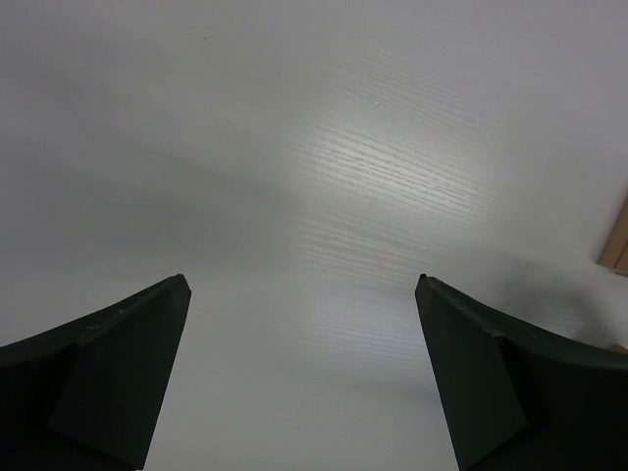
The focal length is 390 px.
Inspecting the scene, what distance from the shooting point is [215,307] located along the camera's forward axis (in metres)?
0.283

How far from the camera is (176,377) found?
0.292 meters

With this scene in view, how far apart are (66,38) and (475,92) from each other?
0.873 feet

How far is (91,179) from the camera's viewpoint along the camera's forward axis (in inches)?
9.64

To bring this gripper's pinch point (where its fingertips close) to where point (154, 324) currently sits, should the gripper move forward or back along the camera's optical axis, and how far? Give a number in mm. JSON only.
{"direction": "back", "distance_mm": 29}

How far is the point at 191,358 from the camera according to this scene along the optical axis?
11.44 inches

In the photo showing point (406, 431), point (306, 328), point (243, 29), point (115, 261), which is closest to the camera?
point (243, 29)

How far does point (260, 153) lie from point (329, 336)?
5.95 inches

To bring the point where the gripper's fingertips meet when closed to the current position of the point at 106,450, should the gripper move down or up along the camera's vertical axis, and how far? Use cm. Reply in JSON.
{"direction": "down", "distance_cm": 3.4}

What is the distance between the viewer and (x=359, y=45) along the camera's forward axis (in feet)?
0.828

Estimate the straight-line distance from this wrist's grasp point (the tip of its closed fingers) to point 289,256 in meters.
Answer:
0.134

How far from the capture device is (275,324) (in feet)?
0.969

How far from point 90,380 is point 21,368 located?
0.022 m

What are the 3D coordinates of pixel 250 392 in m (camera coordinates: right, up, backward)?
(-0.054, -0.125, -0.307)

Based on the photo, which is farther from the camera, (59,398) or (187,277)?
(187,277)

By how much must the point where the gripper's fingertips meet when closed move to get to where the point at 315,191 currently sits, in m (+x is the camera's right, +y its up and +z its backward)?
(0.005, 0.050, -0.124)

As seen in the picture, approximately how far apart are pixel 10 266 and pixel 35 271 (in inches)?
0.59

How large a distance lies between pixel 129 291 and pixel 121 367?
0.613 feet

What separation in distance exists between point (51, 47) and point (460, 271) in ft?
1.045

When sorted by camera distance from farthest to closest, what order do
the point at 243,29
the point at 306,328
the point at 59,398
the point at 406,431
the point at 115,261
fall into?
the point at 406,431 > the point at 306,328 > the point at 115,261 > the point at 243,29 > the point at 59,398

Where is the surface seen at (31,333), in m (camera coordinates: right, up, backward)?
(-0.198, -0.067, -0.264)

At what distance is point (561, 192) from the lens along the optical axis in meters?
0.310

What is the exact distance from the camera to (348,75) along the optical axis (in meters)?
0.256

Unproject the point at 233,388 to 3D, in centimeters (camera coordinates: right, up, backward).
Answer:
(-6.7, -12.1, -30.4)

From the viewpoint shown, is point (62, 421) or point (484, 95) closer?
point (62, 421)

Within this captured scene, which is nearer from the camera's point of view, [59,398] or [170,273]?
[59,398]

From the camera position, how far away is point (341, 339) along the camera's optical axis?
30.9 centimetres
